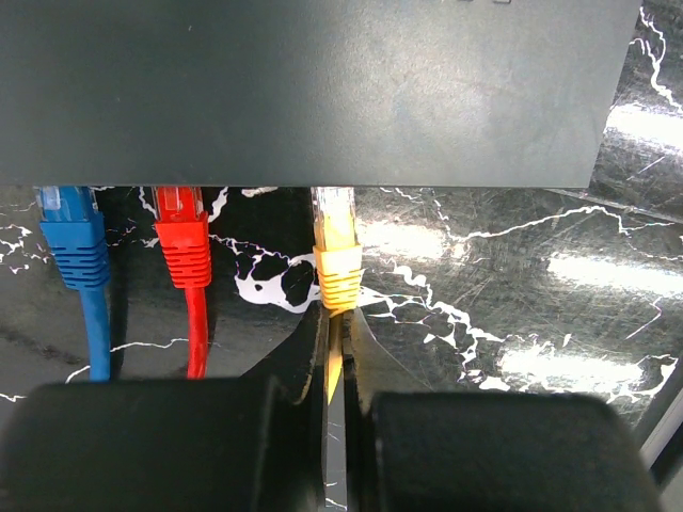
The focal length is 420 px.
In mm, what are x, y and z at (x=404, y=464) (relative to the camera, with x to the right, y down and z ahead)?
(6, 21, 42)

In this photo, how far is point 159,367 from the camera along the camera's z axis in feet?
0.502

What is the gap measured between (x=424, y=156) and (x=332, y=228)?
0.034m

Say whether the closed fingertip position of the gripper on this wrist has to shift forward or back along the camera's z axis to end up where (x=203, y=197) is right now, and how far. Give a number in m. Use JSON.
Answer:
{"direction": "back", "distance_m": 0.020}

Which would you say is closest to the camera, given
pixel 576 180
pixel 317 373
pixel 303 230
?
pixel 317 373

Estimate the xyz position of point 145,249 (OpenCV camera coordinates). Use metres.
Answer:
(-0.064, -0.004, 0.134)

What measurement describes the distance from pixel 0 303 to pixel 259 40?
12.1 centimetres

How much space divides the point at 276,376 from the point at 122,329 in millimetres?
90

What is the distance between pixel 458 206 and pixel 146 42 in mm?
103

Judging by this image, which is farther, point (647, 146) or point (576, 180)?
point (647, 146)

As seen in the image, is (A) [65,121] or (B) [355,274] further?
(B) [355,274]

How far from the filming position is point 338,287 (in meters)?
0.131

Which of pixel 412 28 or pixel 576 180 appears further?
pixel 576 180

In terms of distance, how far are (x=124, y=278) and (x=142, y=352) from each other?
30mm

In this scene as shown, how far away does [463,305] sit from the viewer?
16.1 cm

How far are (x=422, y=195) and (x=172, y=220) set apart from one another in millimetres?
79

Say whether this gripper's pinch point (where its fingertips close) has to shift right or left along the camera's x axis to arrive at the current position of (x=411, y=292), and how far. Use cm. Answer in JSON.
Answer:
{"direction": "right", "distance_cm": 2.7}

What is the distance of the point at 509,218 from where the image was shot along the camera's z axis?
148mm

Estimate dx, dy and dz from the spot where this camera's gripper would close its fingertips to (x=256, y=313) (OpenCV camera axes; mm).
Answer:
(-29, 0, 0)

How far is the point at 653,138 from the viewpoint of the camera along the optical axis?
144mm

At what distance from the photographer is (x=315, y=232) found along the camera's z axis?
0.420 feet

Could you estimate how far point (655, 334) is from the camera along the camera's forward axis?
183mm

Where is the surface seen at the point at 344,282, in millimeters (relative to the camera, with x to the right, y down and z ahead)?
(0, 7, 131)

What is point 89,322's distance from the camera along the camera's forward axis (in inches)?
5.10

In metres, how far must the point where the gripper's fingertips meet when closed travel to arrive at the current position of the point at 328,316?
0.017

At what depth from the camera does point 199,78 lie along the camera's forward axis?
9.3cm

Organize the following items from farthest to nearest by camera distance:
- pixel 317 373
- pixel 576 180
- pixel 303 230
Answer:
pixel 303 230, pixel 576 180, pixel 317 373
